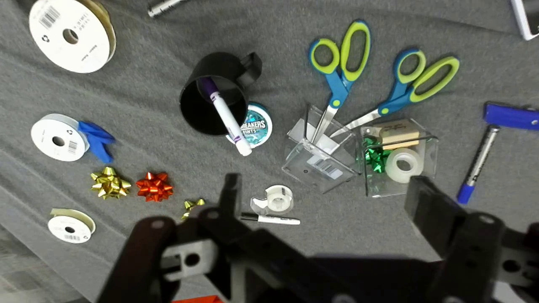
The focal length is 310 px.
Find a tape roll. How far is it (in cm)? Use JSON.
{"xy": [405, 155], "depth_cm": 46.0}
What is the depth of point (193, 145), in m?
0.530
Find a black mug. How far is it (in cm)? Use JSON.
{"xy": [234, 73], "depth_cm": 39.9}
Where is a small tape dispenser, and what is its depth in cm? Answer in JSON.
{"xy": [278, 203], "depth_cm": 58.9}
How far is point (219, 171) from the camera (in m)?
0.556
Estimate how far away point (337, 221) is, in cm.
63.2
